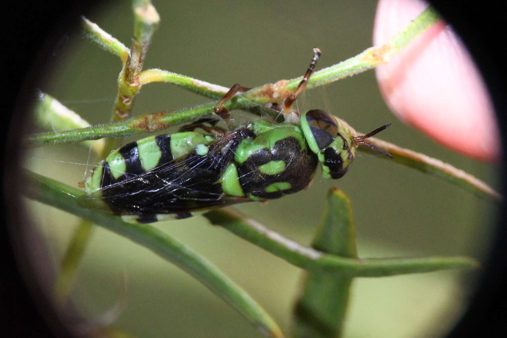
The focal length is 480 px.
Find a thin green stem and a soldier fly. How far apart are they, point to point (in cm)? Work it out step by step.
Thin green stem: pixel (325, 259), depth ≈ 2.2 cm
Soldier fly: pixel (222, 162), depth ≈ 2.3 cm
Offset in the image plane ≈ 0.6 cm
Depth offset = 2.3 − 2.2 = 0.1 cm
Distance = √(offset in the image plane² + depth offset²) = √(0.6² + 0.1²) = 0.6 cm
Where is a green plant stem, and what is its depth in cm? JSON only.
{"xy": [217, 91], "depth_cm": 2.0}
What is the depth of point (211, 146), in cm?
2.3
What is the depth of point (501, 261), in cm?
2.7
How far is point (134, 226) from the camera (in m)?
0.02
